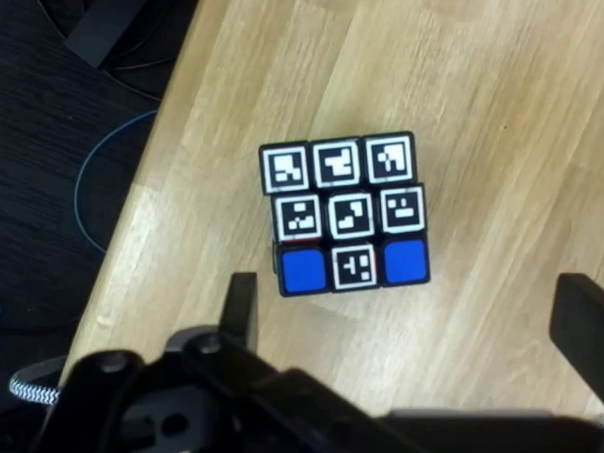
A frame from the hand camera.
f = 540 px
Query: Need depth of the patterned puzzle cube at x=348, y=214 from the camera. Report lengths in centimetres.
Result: 19.3 centimetres
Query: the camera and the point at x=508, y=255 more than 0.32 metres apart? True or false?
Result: False
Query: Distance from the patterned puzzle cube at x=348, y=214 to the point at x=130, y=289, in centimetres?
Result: 11.7 centimetres
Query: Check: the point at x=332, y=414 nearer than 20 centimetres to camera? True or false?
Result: True
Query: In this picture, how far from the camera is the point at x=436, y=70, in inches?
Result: 9.5 inches
